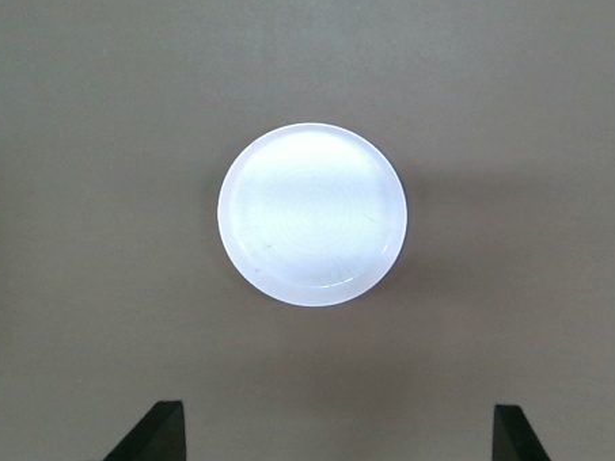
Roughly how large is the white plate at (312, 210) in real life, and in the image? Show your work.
Actual size ≈ 18.4 cm
Edges: (246, 148), (378, 281)
Size in pixels = sqrt((378 - 246)^2 + (281 - 148)^2) = 187 px
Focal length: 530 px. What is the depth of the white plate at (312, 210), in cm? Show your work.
Distance from the camera = focal length * actual size / size in pixels = 530 * 18.4 / 187 = 52.1 cm
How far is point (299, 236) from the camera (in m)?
0.53
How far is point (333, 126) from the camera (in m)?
0.50
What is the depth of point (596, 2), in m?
0.49
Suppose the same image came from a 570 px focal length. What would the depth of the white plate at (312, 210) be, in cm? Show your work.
Distance from the camera = focal length * actual size / size in pixels = 570 * 18.4 / 187 = 56.1 cm
